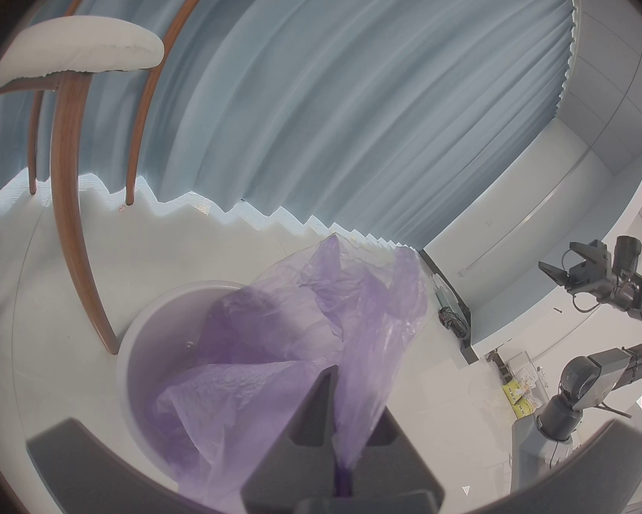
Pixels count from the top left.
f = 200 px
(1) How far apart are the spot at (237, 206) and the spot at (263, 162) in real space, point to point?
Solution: 20.9 cm
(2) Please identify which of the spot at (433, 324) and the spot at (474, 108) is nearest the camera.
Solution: the spot at (474, 108)
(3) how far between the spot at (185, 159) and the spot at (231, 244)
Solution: 29.4 cm
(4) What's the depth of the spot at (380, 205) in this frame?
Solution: 119.5 cm
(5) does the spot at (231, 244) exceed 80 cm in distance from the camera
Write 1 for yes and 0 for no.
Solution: 0
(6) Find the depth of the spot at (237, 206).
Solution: 76.4 cm
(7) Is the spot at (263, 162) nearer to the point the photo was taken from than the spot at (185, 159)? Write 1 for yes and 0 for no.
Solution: 0
